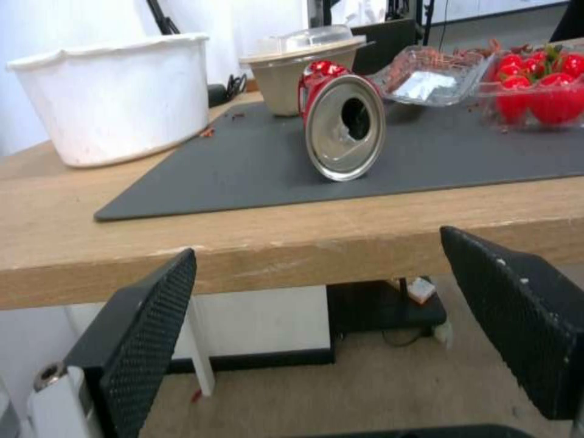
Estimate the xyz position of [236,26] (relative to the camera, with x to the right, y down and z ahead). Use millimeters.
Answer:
(-130, -346, 706)

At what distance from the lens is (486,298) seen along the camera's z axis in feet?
0.30

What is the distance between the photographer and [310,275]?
16.4cm

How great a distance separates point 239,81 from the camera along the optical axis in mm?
698

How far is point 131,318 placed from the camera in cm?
7.9

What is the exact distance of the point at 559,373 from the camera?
6.8 cm

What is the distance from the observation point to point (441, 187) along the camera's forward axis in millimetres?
184

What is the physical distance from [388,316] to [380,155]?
97.3 cm

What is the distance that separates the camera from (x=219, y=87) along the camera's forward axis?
63.4 cm

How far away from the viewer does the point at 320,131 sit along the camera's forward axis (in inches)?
7.86

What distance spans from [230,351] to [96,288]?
0.98m

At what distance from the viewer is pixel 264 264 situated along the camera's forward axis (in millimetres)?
164

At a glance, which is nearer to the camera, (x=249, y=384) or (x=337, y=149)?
(x=337, y=149)

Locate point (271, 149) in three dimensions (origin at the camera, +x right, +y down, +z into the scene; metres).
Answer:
(-0.020, -0.053, 0.297)

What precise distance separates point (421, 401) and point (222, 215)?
0.95 metres

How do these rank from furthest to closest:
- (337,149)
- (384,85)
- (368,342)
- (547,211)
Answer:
(368,342) > (384,85) > (337,149) > (547,211)

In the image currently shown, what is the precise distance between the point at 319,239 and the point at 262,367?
3.376ft

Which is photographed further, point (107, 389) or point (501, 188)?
point (501, 188)

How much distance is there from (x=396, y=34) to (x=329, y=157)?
0.54 meters

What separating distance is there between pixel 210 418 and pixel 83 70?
0.92 meters

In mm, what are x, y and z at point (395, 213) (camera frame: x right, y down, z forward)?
(59, -3, 168)

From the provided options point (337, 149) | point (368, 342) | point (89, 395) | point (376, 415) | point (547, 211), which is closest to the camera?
point (89, 395)

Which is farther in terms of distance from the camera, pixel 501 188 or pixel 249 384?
pixel 249 384
